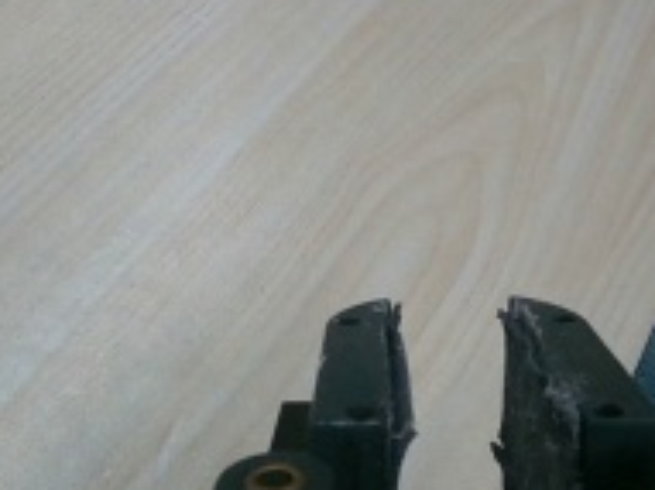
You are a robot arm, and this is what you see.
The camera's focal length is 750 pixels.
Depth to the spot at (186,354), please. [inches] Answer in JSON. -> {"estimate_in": 7.1}
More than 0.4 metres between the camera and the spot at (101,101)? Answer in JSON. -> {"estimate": false}
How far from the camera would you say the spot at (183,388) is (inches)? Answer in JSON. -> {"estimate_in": 7.0}
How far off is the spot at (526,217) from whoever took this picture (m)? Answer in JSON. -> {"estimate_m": 0.224}
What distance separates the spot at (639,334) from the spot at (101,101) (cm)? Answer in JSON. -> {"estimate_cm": 16.7}
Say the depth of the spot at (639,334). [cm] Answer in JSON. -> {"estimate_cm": 21.1}
